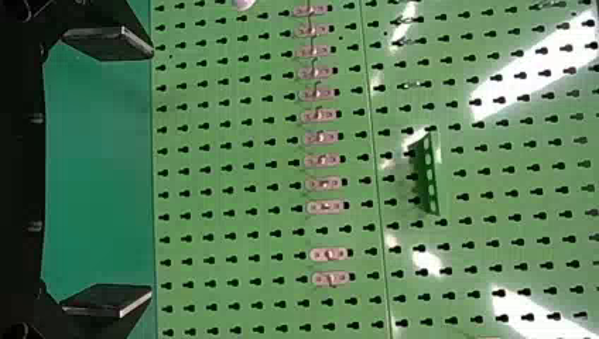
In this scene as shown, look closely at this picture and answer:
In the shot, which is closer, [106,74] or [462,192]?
[106,74]

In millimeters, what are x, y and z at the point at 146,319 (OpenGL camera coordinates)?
(-325, -310, -635)

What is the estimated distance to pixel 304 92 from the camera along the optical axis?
2.233ft

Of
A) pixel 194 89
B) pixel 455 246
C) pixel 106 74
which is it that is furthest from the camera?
pixel 194 89

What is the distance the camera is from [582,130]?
2.059 ft

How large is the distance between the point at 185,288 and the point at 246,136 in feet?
1.184

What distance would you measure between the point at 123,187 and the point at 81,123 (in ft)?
0.475

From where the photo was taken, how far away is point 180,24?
723mm

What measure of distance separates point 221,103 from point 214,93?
0.028m

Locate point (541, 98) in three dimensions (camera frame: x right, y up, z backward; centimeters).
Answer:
(51.1, 15.8, -64.0)

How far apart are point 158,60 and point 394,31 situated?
1.801ft

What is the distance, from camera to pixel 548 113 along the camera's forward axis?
63.5cm

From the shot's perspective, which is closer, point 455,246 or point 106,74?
point 106,74

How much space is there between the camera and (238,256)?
66.2cm

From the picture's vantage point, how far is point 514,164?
63.3 cm

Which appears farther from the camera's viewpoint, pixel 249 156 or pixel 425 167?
pixel 249 156

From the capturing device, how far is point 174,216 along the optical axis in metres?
0.681

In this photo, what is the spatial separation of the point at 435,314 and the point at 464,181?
281mm

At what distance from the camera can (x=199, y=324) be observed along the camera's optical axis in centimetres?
65.5

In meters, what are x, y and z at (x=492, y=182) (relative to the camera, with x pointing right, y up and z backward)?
(0.401, -0.022, -0.634)

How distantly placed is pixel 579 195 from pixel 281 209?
61.5cm

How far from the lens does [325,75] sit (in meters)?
0.681

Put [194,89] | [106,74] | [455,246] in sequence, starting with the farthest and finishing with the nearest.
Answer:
[194,89], [455,246], [106,74]
